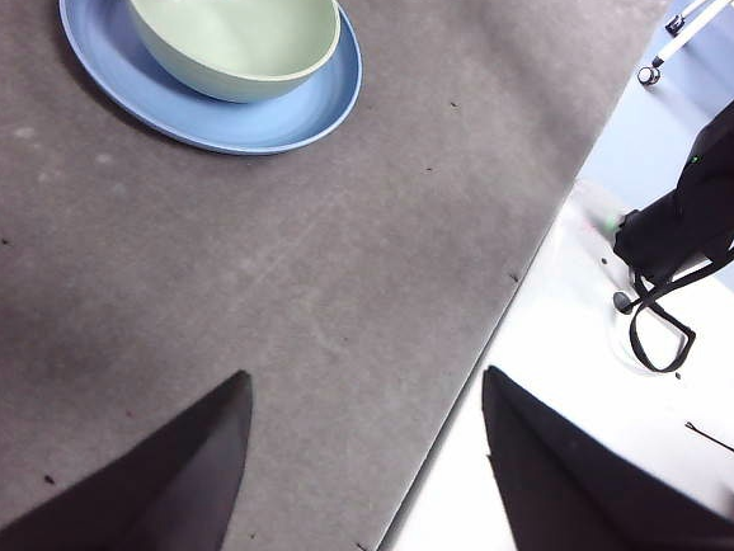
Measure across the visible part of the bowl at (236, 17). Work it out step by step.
True size ~ 13.0 cm
Edges: (133, 22), (339, 22)
Apparent size = 339 - 133 = 206 px
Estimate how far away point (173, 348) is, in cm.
31.1
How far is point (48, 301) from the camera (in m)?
0.29
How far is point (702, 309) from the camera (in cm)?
51.5
